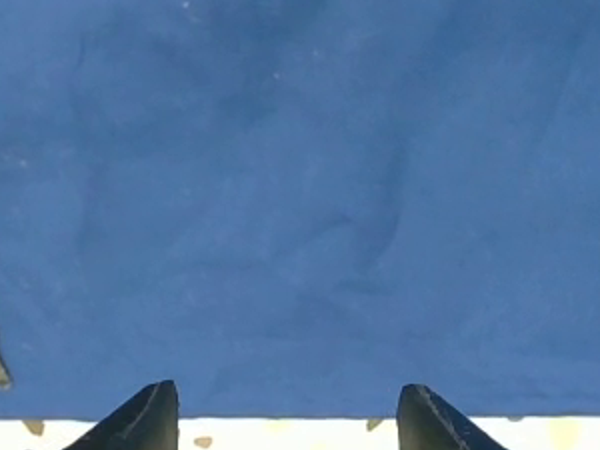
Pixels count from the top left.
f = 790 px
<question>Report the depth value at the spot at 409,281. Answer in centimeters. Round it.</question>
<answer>29 cm</answer>
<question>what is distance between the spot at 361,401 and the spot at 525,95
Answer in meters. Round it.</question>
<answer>0.13 m</answer>
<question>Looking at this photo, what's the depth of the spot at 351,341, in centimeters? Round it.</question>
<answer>30 cm</answer>
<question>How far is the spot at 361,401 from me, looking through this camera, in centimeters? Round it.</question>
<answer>31 cm</answer>
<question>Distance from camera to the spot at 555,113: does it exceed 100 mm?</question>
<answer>yes</answer>
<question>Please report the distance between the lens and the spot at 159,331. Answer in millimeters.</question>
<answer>321 mm</answer>
